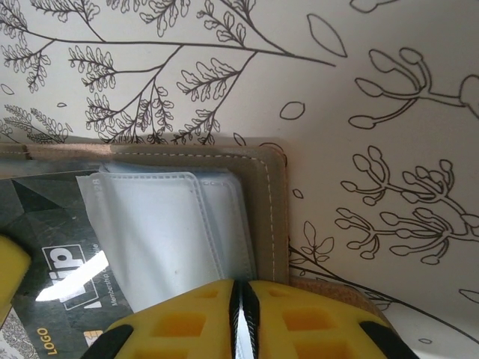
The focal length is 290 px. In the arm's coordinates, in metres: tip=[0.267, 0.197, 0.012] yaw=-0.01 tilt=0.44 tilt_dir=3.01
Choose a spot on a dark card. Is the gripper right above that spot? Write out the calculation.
Dark card: at (52, 247)
Spot straight below the gripper: (245, 290)
Offset right in the picture: about -0.074 m
Offset up in the picture: about 0.004 m
Picture right, in the arm's axes = (cos(yaw), sin(yaw)) = (cos(-0.01), sin(-0.01)) = (1.000, -0.010)
Picture up, in the arm's axes = (-sin(yaw), cos(yaw)) = (0.010, 1.000)
Move = offset right * picture right + offset up * picture up = -0.074 * (1.000, -0.010) + 0.004 * (0.010, 1.000) = (-0.074, 0.005) m
New position = tip + move = (0.267, 0.197) + (-0.074, 0.005) = (0.193, 0.202) m
Length of the move = sqrt((-0.074)^2 + 0.005^2) = 0.074 m
Lined up (within 0.02 m)? 0.074 >= 0.02, so no
